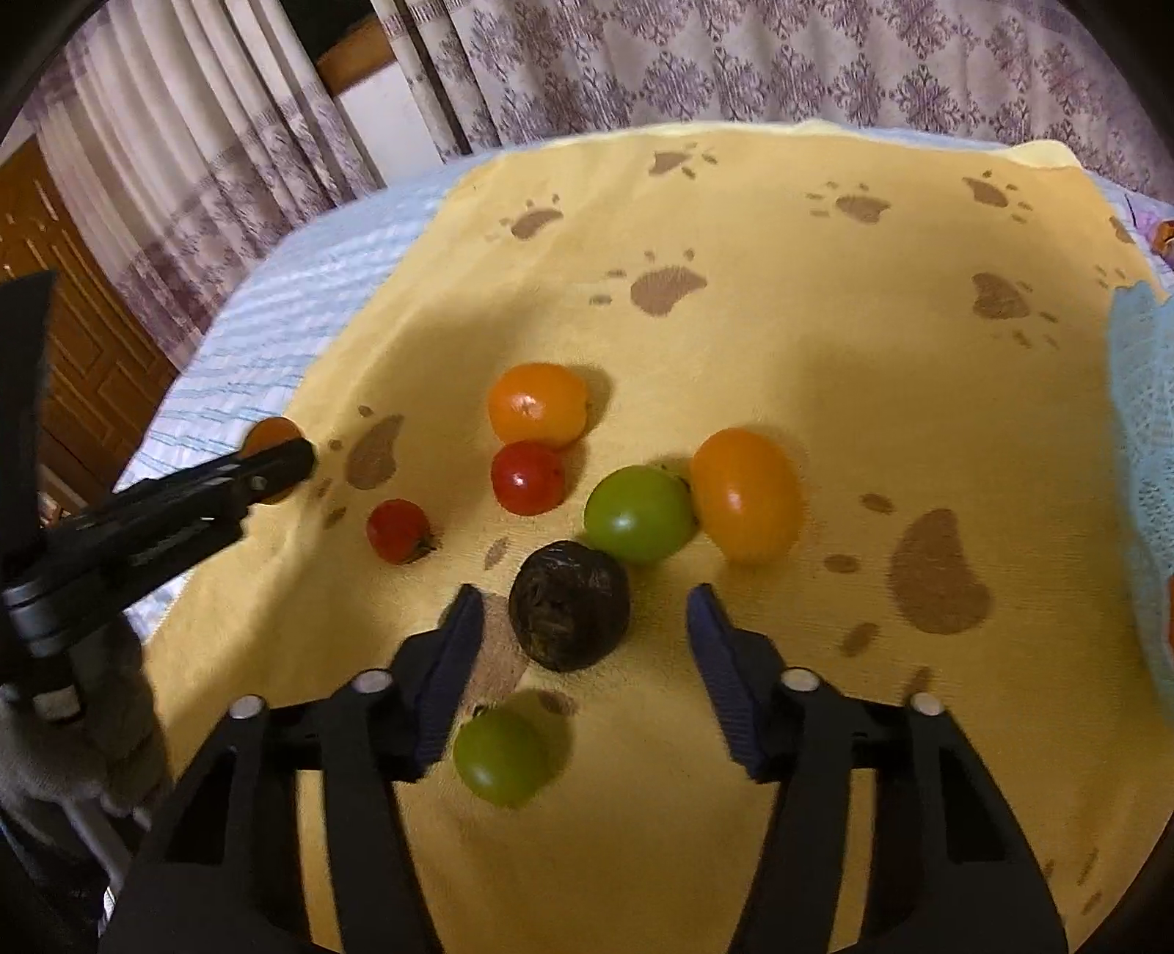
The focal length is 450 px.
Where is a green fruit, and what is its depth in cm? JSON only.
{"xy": [637, 514], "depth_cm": 13.2}
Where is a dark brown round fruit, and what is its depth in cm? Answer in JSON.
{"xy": [569, 597], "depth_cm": 12.5}
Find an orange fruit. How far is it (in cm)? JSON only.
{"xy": [748, 498], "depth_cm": 12.4}
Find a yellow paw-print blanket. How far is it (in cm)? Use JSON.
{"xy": [899, 310], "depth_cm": 16.4}
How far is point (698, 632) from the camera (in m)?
0.102
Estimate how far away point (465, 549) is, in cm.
17.1
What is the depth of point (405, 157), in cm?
75.0
